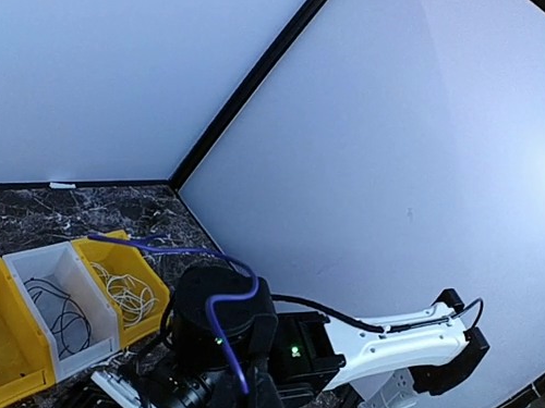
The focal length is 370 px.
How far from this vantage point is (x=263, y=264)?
960 mm

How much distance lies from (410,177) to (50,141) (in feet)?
2.439

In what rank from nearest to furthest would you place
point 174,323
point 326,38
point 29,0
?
point 174,323
point 29,0
point 326,38

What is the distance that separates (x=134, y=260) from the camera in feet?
1.986

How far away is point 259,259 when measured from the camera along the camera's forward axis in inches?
37.91

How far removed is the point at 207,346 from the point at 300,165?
69.6 centimetres

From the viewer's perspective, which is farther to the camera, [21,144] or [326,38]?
[326,38]

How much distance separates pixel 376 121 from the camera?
80.2 centimetres

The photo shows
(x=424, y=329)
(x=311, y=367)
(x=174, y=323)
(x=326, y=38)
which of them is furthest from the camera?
(x=326, y=38)

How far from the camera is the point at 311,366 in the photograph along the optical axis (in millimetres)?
294

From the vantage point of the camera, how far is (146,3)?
551mm

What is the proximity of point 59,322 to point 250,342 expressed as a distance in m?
0.387

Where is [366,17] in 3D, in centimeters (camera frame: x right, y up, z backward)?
(22.9, 43.2, -78.7)

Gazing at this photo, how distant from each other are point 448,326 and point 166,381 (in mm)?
305

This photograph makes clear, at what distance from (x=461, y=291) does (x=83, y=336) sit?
0.736 m

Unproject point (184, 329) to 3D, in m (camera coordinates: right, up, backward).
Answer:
(-0.057, -0.083, -0.233)

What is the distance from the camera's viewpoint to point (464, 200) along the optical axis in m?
0.722

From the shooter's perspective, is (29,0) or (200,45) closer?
(29,0)

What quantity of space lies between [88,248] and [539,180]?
2.833ft

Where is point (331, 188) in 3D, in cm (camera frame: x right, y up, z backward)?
(13.8, 3.5, -86.2)

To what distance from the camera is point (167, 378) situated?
253 mm

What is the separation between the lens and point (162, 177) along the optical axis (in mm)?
1016

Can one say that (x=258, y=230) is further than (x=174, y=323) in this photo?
Yes
